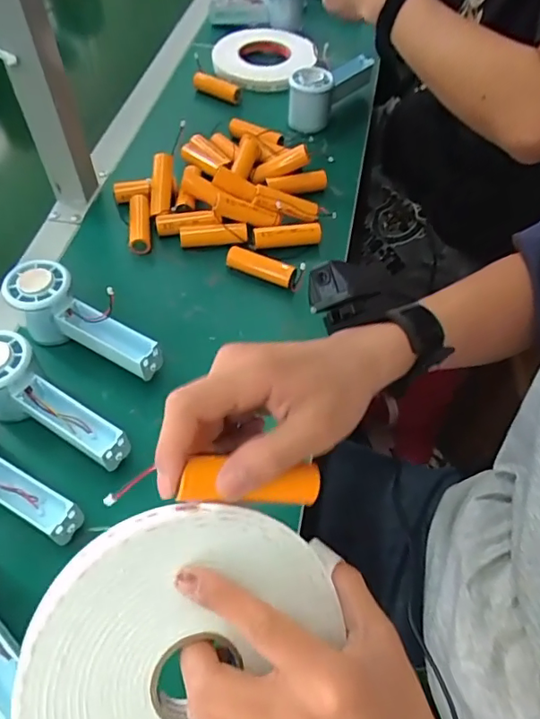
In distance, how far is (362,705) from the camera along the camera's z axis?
20.6cm

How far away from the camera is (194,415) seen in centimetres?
22.7

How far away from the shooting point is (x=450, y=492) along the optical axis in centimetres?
48.6

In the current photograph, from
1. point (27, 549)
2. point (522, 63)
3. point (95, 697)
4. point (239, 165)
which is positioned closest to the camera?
point (95, 697)

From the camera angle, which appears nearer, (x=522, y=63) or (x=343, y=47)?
(x=522, y=63)

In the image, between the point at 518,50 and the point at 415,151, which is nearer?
the point at 518,50

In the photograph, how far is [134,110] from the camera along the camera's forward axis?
0.824 meters

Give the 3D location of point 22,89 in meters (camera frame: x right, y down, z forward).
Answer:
(-0.218, -0.237, 0.462)

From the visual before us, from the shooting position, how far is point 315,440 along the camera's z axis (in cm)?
24.3

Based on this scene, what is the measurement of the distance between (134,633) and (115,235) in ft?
1.448

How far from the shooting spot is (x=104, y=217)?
1.907ft

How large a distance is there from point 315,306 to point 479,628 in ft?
0.831

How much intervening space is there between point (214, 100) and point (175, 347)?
1.417ft

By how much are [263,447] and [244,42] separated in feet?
2.589

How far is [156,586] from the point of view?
22.2cm

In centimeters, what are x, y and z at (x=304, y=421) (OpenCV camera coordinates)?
(1.6, 2.9, 24.1)

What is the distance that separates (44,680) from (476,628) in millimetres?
290

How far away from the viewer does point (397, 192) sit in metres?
0.753

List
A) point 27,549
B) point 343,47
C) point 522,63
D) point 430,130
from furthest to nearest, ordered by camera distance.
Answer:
point 343,47 → point 430,130 → point 522,63 → point 27,549

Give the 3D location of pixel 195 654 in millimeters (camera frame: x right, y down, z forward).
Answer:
(-33, 132, 221)

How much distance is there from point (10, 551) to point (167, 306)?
0.841 ft

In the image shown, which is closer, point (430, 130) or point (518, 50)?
point (518, 50)

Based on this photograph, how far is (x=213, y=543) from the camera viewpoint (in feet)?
0.766
